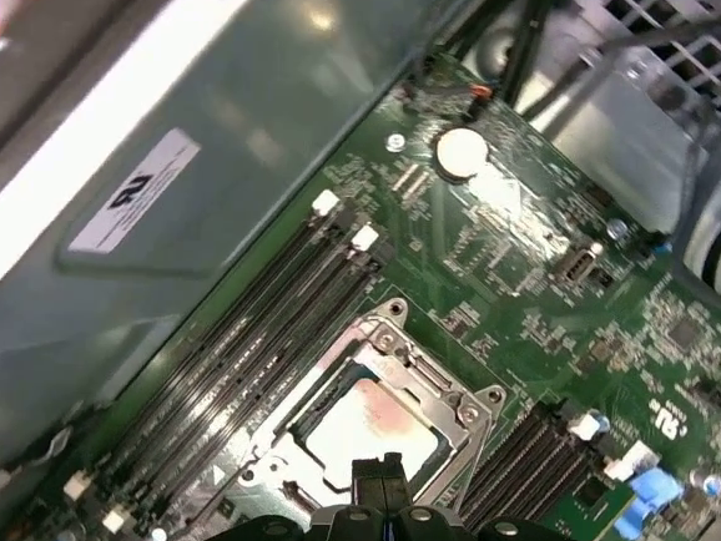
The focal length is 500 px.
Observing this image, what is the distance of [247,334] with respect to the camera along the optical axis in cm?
20.3

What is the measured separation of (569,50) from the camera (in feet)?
0.757

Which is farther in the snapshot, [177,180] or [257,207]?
[257,207]

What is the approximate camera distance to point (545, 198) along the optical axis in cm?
21.1

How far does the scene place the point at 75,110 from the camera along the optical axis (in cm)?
5.7

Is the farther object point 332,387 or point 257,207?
point 332,387

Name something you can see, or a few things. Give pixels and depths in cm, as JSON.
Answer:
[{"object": "coin battery", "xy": [459, 150], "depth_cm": 20.5}]

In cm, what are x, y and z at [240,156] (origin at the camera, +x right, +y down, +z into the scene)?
(-3.1, -2.9, 12.8)

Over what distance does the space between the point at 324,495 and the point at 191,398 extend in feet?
0.223

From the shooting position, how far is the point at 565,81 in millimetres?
228

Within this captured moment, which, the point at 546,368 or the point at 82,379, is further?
the point at 546,368

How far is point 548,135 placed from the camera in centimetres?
22.7

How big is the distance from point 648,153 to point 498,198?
0.078 m

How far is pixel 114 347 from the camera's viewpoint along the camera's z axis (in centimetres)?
16.6

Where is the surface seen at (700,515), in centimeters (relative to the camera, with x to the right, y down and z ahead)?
(14.6, 10.5, 21.0)

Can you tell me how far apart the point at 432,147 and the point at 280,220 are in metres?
0.071

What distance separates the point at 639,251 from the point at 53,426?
0.239m

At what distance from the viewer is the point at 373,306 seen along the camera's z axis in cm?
20.7
